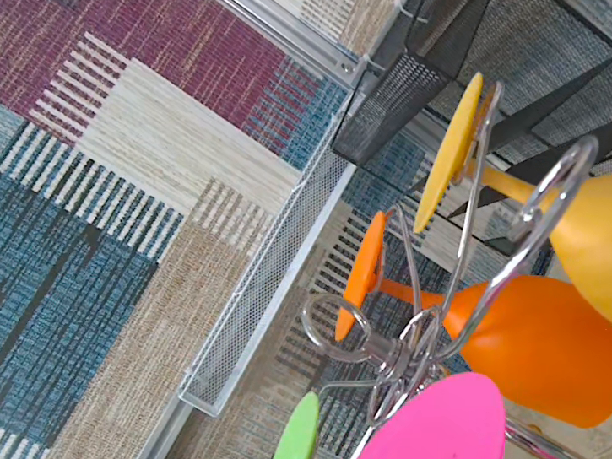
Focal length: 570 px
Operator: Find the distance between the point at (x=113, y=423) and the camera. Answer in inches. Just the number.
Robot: 31.2
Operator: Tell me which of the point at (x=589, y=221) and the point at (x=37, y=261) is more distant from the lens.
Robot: point at (x=37, y=261)
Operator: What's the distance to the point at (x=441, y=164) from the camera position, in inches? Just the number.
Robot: 11.3
